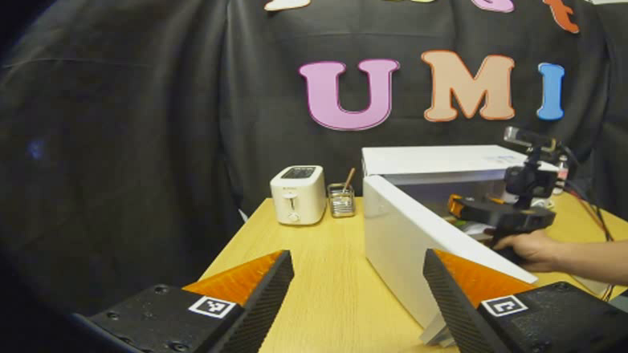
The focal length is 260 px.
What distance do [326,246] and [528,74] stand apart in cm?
95.1

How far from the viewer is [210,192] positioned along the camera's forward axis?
86.0 centimetres

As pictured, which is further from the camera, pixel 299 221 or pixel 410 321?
pixel 299 221

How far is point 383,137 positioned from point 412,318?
0.622 m

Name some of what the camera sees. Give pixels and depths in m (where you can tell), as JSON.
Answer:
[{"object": "wooden table", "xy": [327, 298], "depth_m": 0.425}, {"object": "white toaster", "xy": [298, 194], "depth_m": 0.658}, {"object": "open door", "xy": [418, 249]}, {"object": "small glass jar", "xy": [342, 200]}]

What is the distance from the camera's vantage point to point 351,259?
0.540m

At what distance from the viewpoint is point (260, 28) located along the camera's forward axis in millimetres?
706

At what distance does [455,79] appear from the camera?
0.679 m

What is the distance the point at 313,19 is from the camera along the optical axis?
2.210 feet

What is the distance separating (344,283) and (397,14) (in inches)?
33.98

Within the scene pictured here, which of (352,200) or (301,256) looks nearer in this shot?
(301,256)

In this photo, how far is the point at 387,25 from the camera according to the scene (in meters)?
0.647

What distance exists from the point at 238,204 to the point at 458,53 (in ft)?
3.330

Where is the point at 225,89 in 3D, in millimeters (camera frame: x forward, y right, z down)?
(801, -317, -329)

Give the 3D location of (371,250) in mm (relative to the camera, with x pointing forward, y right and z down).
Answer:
(489, 111, 172)

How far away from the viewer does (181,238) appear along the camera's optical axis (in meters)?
0.747

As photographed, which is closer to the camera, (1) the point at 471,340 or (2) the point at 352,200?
(1) the point at 471,340

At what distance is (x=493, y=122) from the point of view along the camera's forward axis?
27.91 inches
